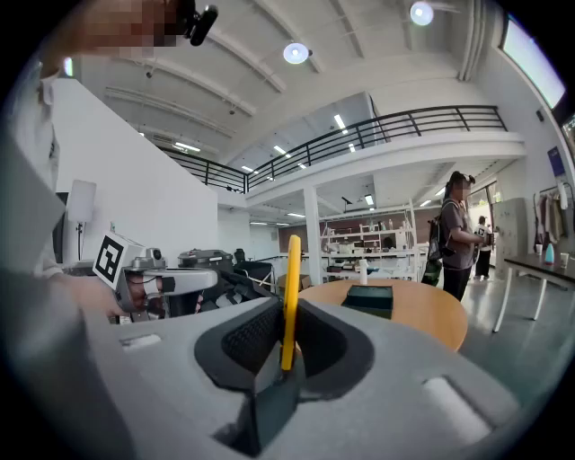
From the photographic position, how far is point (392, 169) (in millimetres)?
2129

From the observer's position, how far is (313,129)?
4952 mm

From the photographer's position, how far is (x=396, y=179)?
2.808 metres

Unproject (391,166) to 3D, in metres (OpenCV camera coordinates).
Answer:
(1.898, -1.173, 2.046)

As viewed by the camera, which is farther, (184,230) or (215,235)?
(215,235)

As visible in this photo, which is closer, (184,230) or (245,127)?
(184,230)

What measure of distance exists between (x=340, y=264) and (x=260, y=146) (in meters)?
6.280

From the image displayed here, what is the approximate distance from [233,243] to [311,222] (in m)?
3.430

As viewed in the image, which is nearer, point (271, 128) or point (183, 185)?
point (183, 185)

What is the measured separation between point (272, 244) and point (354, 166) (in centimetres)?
546.2

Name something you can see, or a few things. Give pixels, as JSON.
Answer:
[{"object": "slim yellow utility knife", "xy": [290, 284]}]

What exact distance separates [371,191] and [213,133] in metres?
6.565

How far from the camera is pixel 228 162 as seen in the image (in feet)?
17.187

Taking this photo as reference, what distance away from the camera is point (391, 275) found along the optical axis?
215.4cm

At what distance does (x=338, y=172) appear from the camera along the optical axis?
8.652 ft

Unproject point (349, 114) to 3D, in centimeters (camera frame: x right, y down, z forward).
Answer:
(207.6, -400.0, 365.2)

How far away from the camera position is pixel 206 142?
4.953 m

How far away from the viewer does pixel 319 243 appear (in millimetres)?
3028
